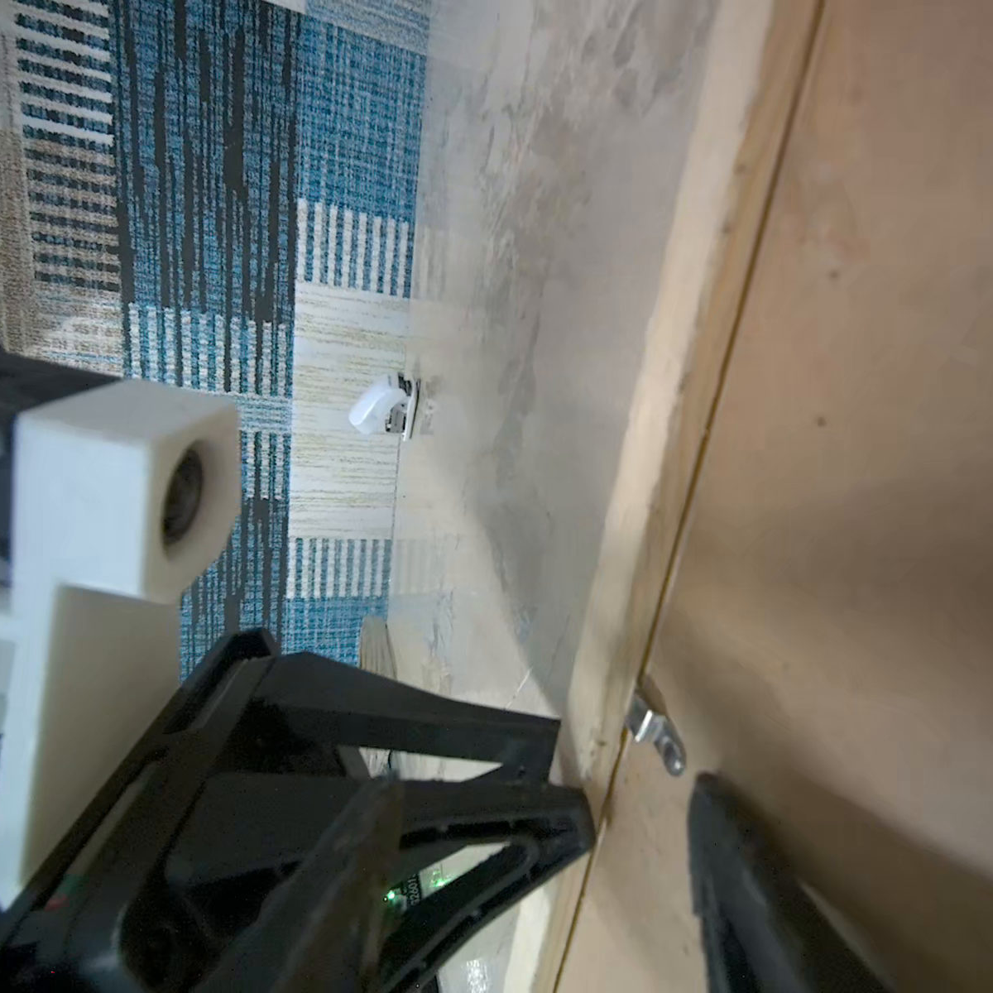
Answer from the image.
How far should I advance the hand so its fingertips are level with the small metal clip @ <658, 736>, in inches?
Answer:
Approx. 0.8 in.
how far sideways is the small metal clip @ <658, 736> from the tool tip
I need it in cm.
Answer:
My estimate is 2.5 cm to the right.
